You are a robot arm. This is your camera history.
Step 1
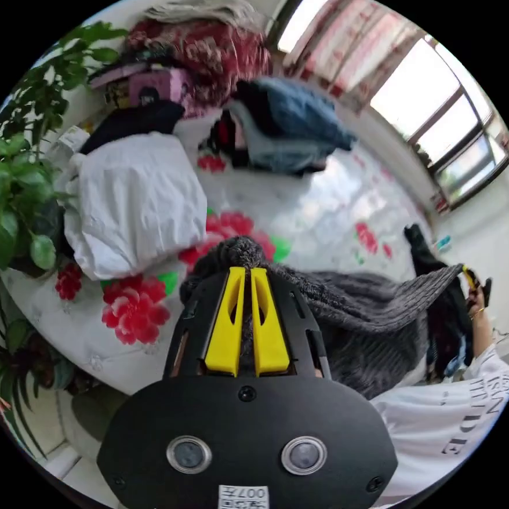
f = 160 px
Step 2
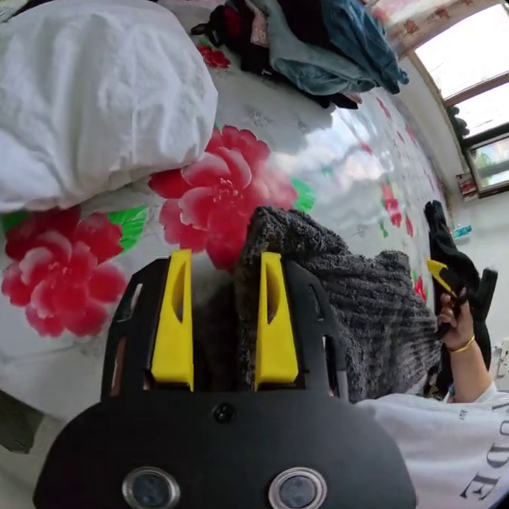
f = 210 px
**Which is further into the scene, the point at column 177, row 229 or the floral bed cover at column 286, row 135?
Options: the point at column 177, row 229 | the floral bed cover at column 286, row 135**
the floral bed cover at column 286, row 135

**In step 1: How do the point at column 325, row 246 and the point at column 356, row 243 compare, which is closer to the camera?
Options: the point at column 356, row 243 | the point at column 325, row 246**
the point at column 325, row 246

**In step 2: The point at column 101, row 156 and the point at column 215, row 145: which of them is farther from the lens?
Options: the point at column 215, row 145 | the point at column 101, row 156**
the point at column 215, row 145

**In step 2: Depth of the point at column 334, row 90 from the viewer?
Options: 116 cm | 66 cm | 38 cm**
38 cm

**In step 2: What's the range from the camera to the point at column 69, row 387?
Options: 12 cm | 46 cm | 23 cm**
12 cm

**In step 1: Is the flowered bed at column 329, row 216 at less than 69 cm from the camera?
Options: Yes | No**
Yes

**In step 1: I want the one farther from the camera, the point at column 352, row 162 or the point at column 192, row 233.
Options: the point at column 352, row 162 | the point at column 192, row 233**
the point at column 352, row 162

